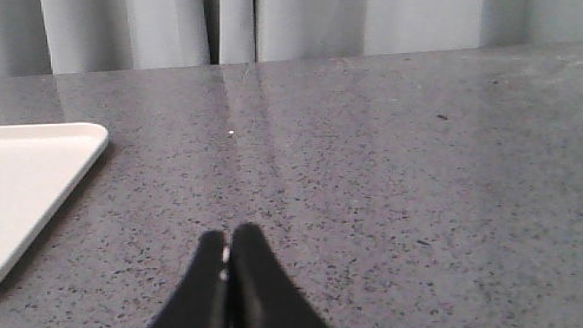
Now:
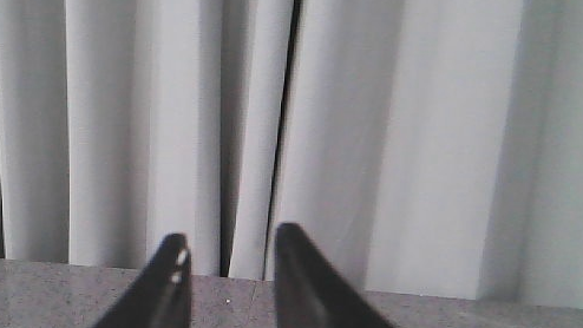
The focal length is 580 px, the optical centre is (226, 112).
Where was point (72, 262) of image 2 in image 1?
[55, 72]
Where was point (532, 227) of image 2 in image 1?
out of view
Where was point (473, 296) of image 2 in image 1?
[476, 44]
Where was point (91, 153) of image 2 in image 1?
out of view
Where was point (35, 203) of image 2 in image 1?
[8, 18]
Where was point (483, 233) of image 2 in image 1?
out of view
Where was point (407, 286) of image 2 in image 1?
[406, 50]
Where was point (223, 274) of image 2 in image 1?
[214, 64]
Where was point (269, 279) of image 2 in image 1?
[261, 60]
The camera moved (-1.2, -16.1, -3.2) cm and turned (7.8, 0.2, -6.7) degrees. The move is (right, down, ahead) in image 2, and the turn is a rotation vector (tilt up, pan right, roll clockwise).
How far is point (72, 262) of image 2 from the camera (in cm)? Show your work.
In image 1: (55, 72)
Lens distortion: small
With the camera's turn undone = (55, 72) rotated by (-7.8, -0.2, 6.7) degrees = (54, 131)
Disparity in y = 131 - 262 = -131 px
Pixels from centre = 131 - 112 = 19 px
Depth = (focal length * move down - pixels from centre * move ahead) / disparity = (580 * (-16.1) - 19 * (-3.2)) / (-131) = (-9338 - (-60.8)) / (-131) = -9277.2 / (-131) = 70.8 cm
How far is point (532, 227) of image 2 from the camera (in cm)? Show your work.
In image 1: out of view, so can't triangulate
Depth by eye ~ 66.1 cm
